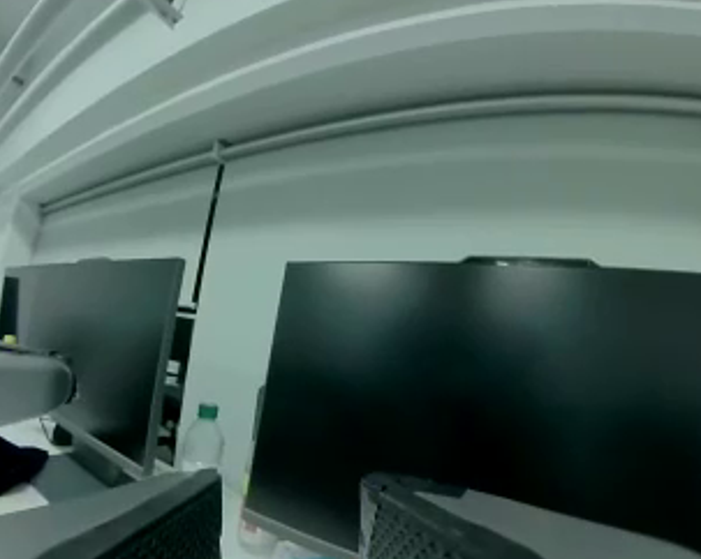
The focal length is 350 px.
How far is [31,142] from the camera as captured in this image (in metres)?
1.514

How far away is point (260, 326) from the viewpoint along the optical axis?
970mm

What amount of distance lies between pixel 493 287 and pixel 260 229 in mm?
862

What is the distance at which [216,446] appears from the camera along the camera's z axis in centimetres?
46.2

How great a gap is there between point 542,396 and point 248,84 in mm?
1053

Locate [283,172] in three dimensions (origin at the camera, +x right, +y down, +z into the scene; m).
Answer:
(-0.208, -0.348, 1.085)

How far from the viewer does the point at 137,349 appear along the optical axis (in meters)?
0.436

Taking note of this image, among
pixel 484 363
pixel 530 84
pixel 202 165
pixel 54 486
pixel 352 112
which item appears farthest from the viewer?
pixel 202 165

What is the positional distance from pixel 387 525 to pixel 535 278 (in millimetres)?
288

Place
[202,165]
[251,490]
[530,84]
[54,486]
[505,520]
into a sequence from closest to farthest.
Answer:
[505,520] < [251,490] < [54,486] < [530,84] < [202,165]

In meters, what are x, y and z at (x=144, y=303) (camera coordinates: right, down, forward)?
(-0.300, 0.034, 0.456)

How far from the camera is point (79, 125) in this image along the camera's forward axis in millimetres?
1316

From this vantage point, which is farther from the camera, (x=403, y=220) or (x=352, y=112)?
(x=352, y=112)

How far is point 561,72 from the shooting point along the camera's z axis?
75.4cm

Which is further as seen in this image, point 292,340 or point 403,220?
point 403,220

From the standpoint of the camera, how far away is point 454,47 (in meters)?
0.746

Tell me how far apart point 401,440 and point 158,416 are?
32.4cm

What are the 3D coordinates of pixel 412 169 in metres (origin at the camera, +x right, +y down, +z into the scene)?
(0.170, -0.292, 0.924)

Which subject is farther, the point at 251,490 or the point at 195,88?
the point at 195,88

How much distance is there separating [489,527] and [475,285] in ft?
0.933

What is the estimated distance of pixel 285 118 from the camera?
1.045m

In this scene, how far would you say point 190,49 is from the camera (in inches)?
38.52

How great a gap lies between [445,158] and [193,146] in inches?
35.99
